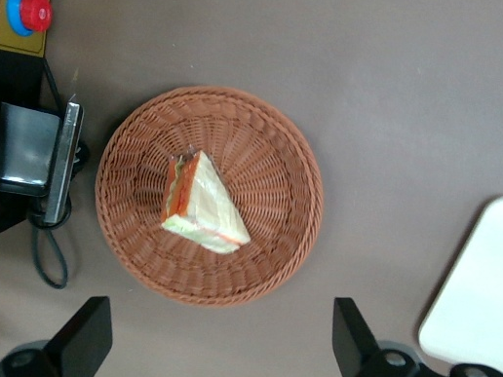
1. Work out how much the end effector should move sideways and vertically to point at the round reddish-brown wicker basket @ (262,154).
27 mm right, 30 mm up.
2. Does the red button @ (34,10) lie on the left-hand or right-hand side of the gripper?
Left.
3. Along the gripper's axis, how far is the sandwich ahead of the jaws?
Roughly 259 mm.
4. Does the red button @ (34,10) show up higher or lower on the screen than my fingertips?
Higher.
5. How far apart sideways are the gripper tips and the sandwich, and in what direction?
46 mm left.
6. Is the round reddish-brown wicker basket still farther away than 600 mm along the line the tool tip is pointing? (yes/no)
No.
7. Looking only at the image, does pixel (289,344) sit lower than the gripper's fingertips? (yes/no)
Yes.
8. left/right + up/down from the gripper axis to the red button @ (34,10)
229 mm left, 197 mm up.
